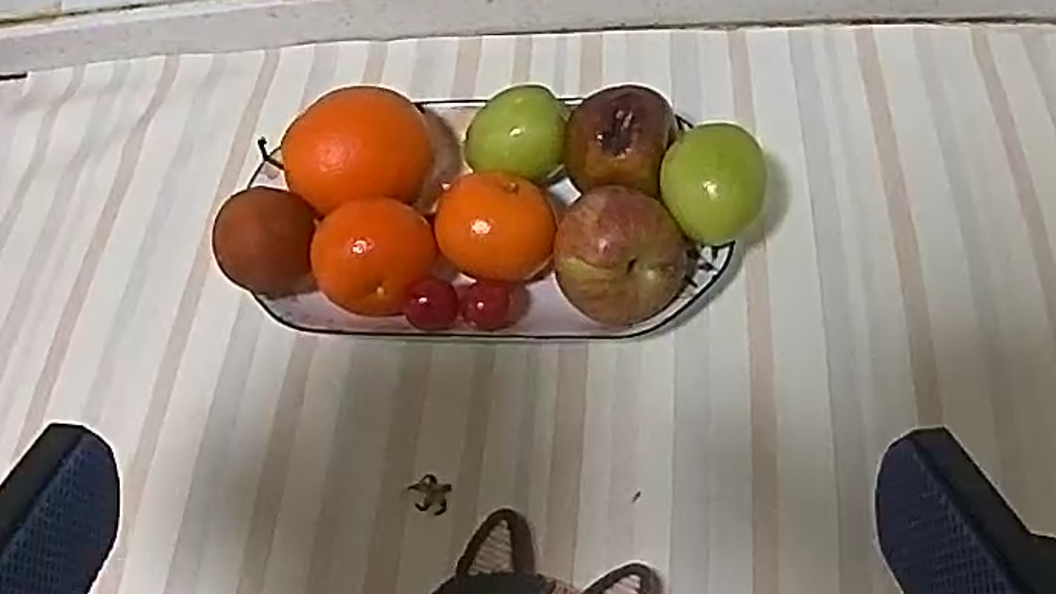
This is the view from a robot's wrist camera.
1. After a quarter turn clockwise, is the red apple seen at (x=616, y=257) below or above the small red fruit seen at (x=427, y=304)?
below
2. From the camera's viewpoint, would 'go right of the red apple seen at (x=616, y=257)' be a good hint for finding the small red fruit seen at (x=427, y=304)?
no
